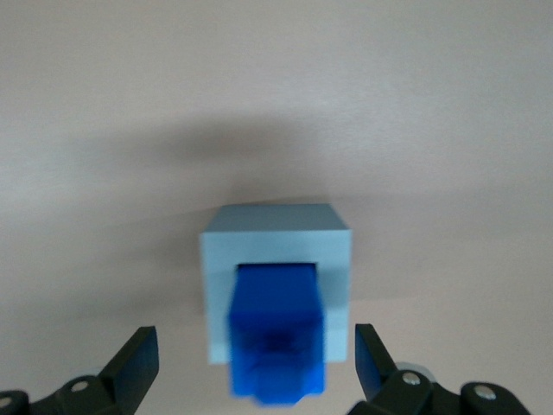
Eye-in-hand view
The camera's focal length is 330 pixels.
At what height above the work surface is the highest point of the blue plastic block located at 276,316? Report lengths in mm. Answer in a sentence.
Its top is 141 millimetres up.
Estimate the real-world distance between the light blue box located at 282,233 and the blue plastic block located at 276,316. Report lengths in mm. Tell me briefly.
Close to 59 millimetres.
